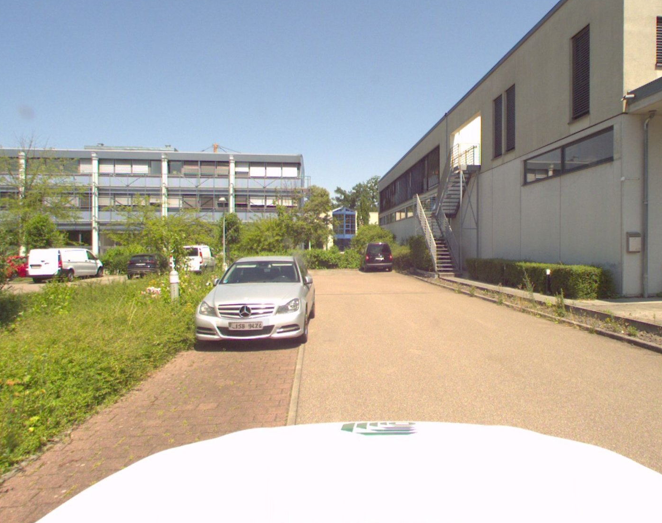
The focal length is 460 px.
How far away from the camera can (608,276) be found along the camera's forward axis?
441 inches

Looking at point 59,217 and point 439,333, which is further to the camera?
point 59,217

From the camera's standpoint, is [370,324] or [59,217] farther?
[59,217]

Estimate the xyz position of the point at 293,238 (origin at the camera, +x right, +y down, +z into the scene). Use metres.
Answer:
(-2.59, -1.74, 34.86)

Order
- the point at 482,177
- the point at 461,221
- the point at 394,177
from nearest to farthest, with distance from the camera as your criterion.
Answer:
the point at 482,177 → the point at 461,221 → the point at 394,177

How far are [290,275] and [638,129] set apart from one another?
9591 mm

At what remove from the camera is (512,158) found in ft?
58.0

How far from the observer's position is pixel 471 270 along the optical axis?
19.4 m

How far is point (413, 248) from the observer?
25650mm

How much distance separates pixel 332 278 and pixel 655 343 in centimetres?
1899

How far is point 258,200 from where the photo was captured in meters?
43.6

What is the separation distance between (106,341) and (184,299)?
321 centimetres

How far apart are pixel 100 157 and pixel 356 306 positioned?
126 feet

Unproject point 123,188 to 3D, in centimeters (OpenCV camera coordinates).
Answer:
(-1840, -655, 4320)

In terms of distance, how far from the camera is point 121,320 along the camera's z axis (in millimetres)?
7321

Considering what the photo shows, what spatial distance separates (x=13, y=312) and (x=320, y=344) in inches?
360

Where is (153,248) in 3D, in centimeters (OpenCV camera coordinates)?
(-1352, -106, 3714)

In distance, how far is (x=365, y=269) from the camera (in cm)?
2863

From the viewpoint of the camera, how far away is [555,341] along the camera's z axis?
24.2 ft

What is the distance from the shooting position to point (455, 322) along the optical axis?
31.2 ft

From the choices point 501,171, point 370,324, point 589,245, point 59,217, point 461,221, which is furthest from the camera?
point 59,217

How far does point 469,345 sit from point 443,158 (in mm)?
22321

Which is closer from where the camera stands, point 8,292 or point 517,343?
point 517,343
